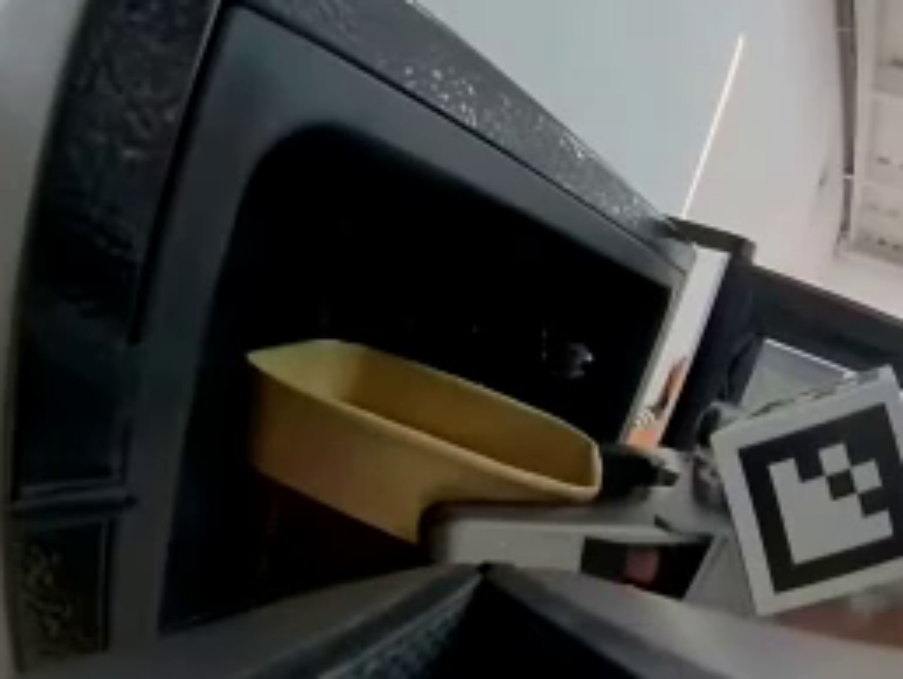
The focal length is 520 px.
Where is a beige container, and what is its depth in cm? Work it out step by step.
Position in the image: (369, 432)
Endpoints: (258, 397), (555, 503)
Span in the image = sqrt((555 - 258)^2 + (503 - 397)^2) = 315 px
Actual span ≈ 13.1 cm
Depth = focal length * actual span / span in the image = 520 * 13.1 / 315 = 21.6 cm
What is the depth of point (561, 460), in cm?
27.8
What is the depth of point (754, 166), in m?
1.726
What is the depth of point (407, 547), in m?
0.219
